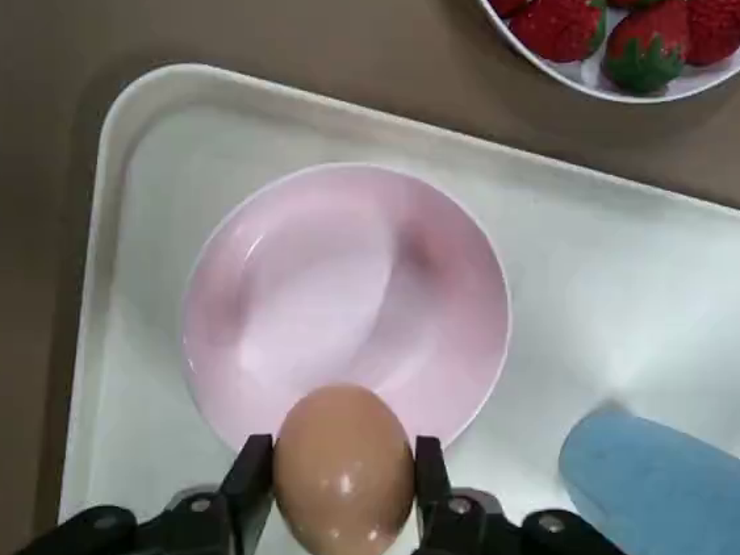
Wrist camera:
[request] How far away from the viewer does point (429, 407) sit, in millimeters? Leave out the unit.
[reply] 227
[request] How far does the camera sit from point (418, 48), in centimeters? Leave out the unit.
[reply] 21.5
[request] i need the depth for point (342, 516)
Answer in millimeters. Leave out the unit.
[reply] 127
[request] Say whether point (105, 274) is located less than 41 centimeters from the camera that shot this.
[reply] Yes.
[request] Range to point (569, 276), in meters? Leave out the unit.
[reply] 0.250
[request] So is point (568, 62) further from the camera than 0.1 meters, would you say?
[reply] Yes.
